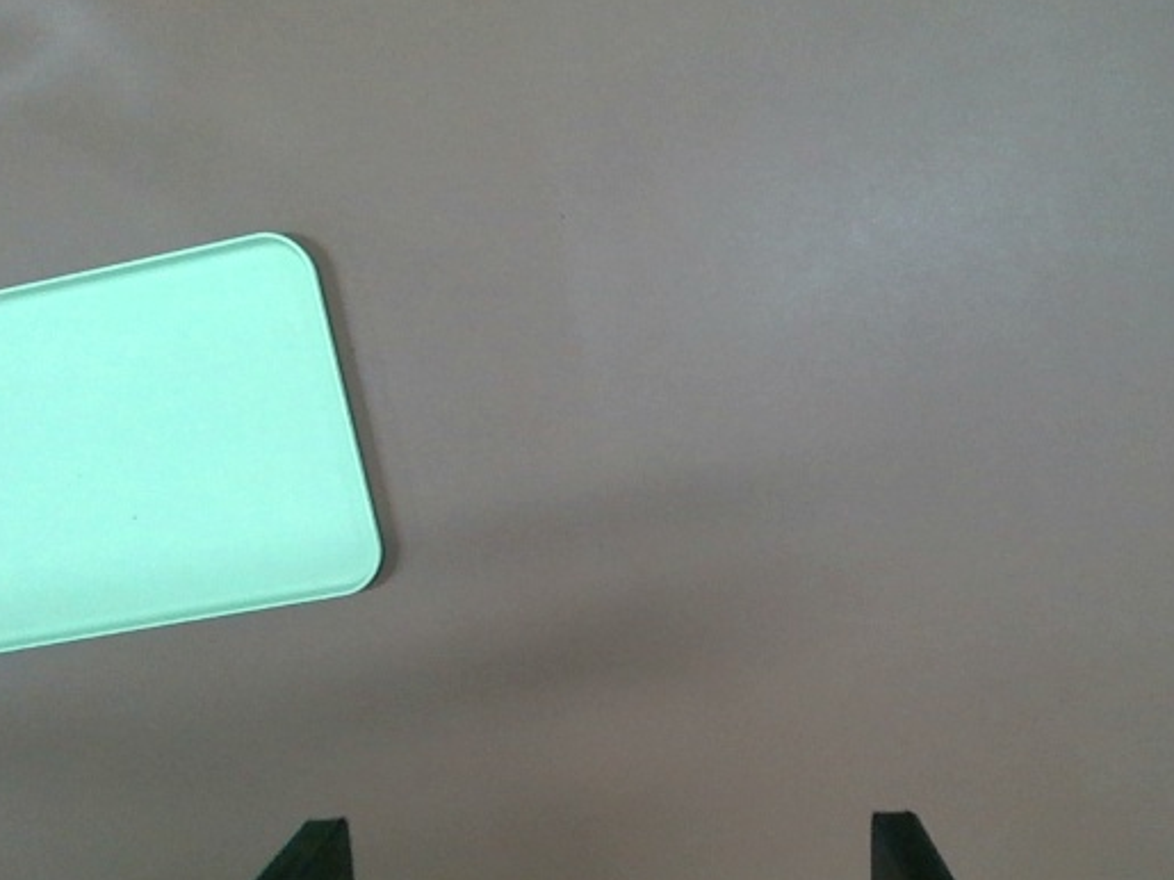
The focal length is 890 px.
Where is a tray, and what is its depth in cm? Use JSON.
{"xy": [151, 466], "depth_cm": 65.8}
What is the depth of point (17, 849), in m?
0.735
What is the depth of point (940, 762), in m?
0.648
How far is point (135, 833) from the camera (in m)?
0.722
